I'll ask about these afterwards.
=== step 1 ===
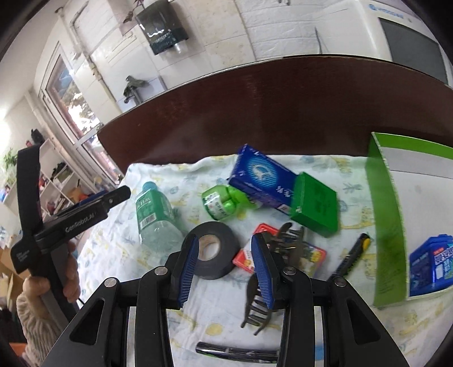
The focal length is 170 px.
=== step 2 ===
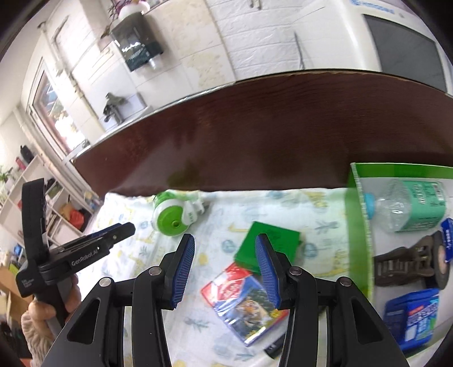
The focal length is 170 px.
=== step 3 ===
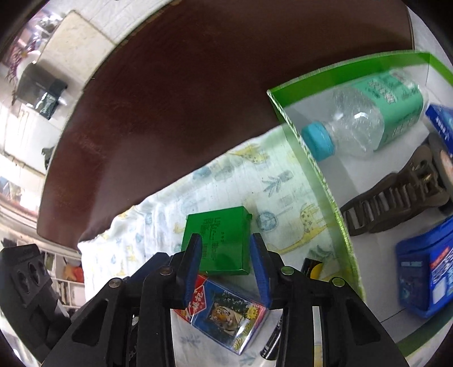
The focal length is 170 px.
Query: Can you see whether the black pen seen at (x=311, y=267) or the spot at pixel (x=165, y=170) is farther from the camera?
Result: The spot at pixel (x=165, y=170) is the more distant one.
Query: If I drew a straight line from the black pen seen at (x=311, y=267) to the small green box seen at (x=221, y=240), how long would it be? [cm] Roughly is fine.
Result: The distance is about 8 cm.
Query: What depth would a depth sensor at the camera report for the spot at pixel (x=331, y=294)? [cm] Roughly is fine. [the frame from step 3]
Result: Looks like 6 cm.
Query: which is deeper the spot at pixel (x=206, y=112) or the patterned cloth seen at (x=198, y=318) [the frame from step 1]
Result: That's the spot at pixel (x=206, y=112).
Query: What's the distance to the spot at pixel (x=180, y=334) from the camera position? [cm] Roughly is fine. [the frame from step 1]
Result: Looks like 15 cm.
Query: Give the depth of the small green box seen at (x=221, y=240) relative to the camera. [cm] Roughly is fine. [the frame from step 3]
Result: Approximately 14 cm.
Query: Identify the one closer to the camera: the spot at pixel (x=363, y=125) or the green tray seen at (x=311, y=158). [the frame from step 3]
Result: It's the green tray seen at (x=311, y=158).
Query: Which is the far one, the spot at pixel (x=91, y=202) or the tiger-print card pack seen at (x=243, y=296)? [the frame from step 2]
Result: The spot at pixel (x=91, y=202) is the farther one.
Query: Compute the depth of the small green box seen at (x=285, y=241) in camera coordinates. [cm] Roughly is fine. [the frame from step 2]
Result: 18 cm.
